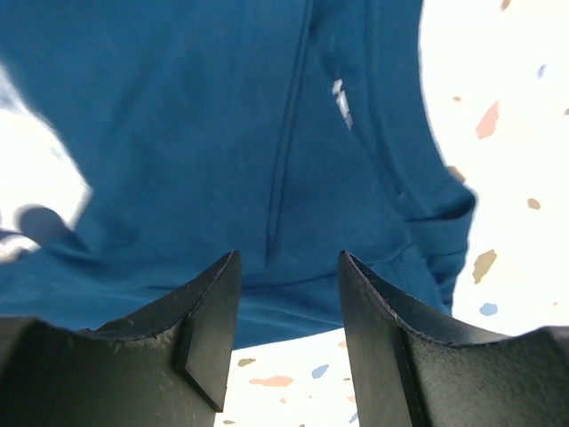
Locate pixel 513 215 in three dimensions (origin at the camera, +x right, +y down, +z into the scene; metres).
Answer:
(0.131, -0.002, 0.205)

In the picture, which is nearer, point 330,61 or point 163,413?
point 163,413

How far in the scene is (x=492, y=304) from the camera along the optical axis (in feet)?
0.76

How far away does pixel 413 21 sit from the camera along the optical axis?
157 mm

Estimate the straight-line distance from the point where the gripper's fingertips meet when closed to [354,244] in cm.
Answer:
5.9

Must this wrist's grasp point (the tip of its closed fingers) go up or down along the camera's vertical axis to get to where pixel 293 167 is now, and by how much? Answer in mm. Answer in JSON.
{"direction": "up", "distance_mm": 44}

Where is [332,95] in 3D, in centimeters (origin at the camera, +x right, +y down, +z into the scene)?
(1.9, -5.9, 16.7)

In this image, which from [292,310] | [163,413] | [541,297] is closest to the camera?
[163,413]

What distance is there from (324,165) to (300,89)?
0.128 feet

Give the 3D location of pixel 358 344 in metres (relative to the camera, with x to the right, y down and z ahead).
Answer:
(0.020, 0.038, 0.106)

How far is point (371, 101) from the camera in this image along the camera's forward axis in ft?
0.55

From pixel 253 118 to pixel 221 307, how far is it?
9.6 cm

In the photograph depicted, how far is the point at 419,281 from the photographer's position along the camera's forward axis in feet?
0.69

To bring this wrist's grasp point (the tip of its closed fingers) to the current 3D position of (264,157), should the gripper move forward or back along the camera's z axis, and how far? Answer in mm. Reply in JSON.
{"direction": "forward", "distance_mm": 27}

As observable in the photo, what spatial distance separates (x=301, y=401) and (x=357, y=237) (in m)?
0.14

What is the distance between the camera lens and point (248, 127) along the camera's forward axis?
16.9cm

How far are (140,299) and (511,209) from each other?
227mm

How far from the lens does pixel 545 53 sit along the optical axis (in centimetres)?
16.9

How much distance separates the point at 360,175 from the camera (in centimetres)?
18.1

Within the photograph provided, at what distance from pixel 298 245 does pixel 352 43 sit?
104 millimetres

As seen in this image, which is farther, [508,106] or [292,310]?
[292,310]

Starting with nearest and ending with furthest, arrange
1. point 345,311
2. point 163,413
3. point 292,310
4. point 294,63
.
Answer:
point 163,413
point 345,311
point 294,63
point 292,310

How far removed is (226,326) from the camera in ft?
0.38

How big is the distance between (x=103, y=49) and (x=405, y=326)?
163 millimetres

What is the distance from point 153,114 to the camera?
16.2 cm

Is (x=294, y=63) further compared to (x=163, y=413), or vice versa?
(x=294, y=63)

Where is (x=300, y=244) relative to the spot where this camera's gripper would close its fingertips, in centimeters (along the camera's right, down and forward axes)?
(0.6, -0.4, 4.5)
